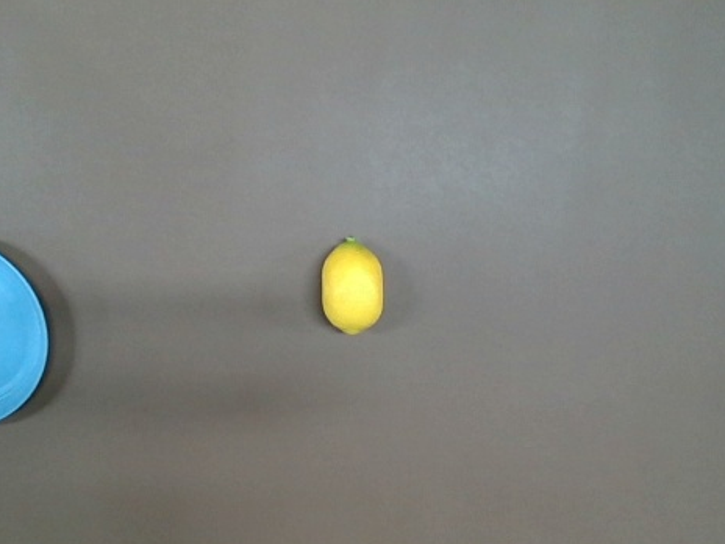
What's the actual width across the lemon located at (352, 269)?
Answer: 2.2 inches.
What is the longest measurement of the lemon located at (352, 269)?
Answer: 3.5 inches.
